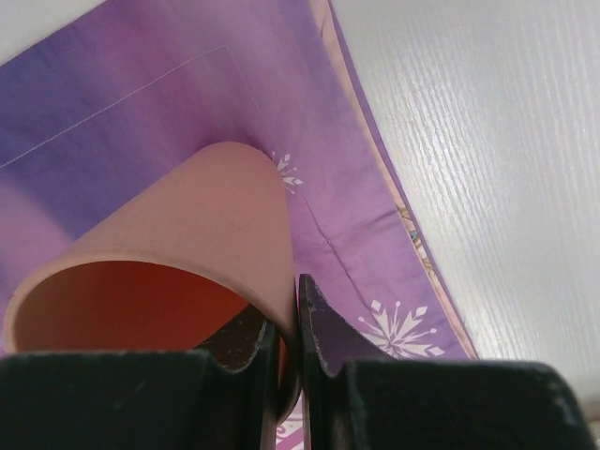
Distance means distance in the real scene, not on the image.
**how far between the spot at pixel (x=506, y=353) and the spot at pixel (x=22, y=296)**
30.2 centimeters

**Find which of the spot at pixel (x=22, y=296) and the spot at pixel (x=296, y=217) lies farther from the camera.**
the spot at pixel (x=296, y=217)

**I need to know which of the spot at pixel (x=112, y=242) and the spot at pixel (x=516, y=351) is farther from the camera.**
the spot at pixel (x=516, y=351)

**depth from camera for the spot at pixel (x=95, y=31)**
19.1 centimeters

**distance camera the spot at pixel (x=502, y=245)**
23.8 centimeters

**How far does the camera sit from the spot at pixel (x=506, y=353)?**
27.6 centimeters

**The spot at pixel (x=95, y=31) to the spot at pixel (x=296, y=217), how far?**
15.0 centimeters

